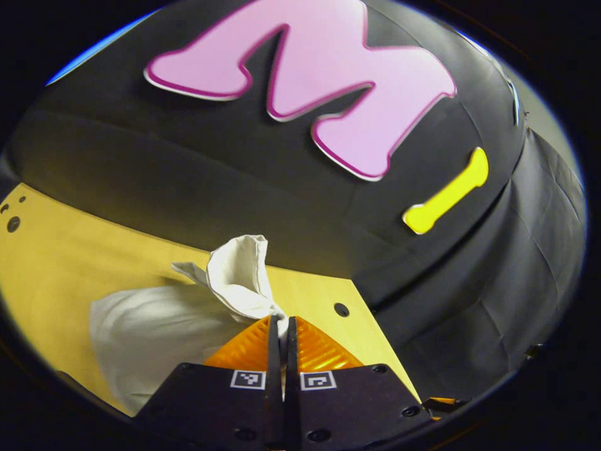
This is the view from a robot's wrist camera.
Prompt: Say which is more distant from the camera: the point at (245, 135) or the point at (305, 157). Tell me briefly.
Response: The point at (305, 157).

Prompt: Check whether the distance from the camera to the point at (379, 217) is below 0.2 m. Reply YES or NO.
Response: NO

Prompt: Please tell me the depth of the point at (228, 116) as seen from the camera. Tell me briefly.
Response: Estimated at 0.178 m.

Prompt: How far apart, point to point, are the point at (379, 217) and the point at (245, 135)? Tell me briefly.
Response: Just about 0.302 m.

